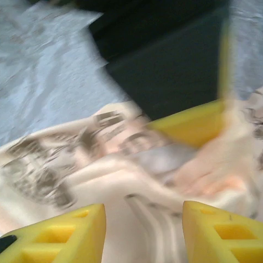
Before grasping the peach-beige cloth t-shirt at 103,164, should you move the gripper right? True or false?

false

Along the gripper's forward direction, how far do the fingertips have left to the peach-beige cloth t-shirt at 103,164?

38 millimetres

